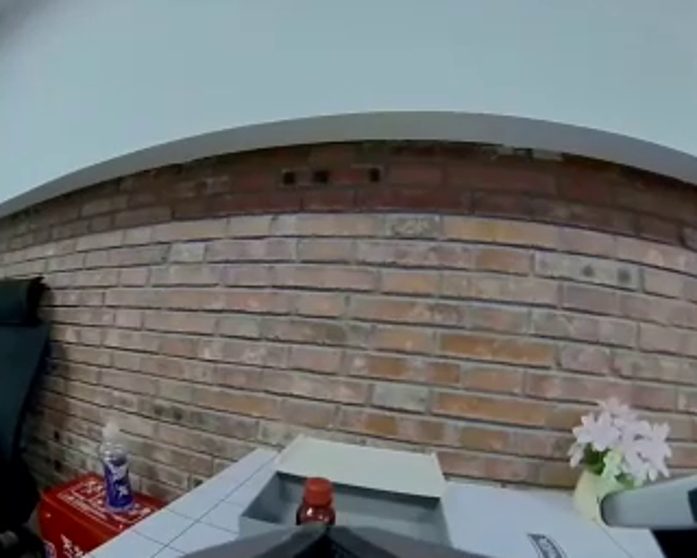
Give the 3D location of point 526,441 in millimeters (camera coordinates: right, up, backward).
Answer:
(361, -301, -560)

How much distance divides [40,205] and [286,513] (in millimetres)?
1412

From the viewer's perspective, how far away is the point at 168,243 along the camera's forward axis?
31.74 inches

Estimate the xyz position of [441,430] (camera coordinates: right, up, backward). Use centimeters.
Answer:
(19.0, -29.0, -59.3)

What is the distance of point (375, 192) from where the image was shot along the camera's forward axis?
2.372ft

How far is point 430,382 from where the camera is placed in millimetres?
619

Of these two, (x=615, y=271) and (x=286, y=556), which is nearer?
(x=286, y=556)

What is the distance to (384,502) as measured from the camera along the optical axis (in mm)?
385

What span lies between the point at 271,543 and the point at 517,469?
0.661 m

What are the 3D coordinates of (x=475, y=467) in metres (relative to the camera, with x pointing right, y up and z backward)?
(0.264, -0.360, -0.564)

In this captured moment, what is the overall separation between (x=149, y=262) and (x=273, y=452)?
1.968 feet

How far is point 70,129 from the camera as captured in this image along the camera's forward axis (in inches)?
32.01

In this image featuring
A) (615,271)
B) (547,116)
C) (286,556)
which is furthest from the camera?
(615,271)

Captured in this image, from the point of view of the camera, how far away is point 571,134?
1.850 ft

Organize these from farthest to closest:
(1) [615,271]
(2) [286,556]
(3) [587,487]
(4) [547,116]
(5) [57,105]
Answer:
(5) [57,105]
(1) [615,271]
(4) [547,116]
(3) [587,487]
(2) [286,556]

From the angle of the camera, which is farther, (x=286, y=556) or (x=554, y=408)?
(x=554, y=408)

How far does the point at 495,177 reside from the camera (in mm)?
683

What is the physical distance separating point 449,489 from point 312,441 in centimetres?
28.3

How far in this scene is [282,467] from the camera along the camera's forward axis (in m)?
0.400

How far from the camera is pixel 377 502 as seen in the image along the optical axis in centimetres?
38.6

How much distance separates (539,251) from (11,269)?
5.801 feet

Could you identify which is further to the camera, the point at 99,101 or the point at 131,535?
the point at 99,101

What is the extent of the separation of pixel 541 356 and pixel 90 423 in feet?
3.983
